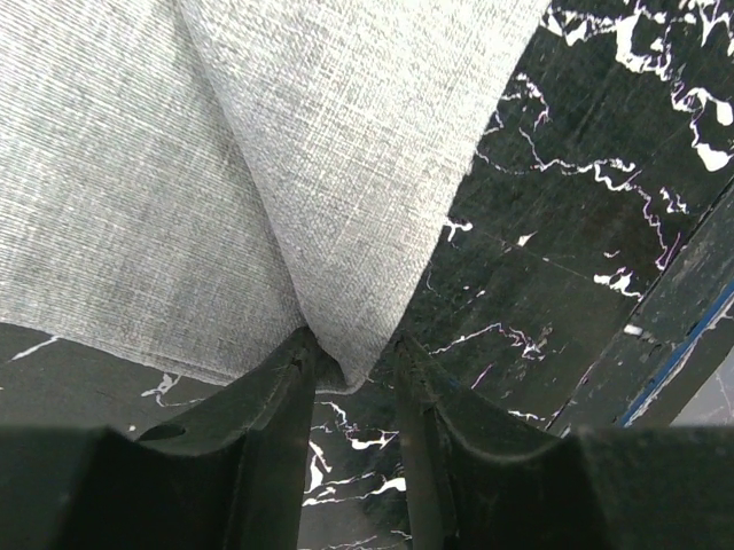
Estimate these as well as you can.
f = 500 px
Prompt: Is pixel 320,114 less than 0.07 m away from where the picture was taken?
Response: no

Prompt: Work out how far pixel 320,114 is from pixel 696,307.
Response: 0.256 m

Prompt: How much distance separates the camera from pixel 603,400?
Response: 0.281 m

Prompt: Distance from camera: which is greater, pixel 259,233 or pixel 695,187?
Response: pixel 695,187

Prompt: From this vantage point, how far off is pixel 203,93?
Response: 0.111 m

